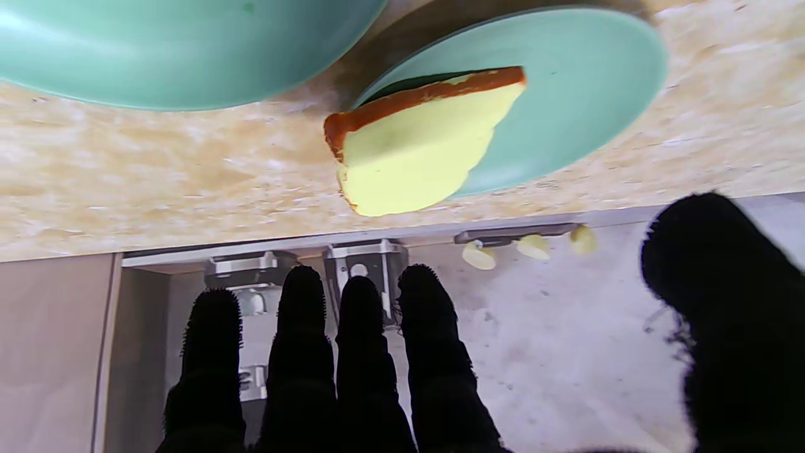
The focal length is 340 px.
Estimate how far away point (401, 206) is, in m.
0.276
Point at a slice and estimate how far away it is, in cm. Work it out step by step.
Pixel: (415, 151)
Edge pixels: (336, 172), (498, 123)
Span in pixels = sqrt((498 - 336)^2 + (172 - 123)^2) = 169 px
True span: about 10.2 cm
Distance = focal length * true span / span in pixels = 340 * 10.2 / 169 = 20.5 cm
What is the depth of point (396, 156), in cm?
20.5
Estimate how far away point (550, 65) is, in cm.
17.4
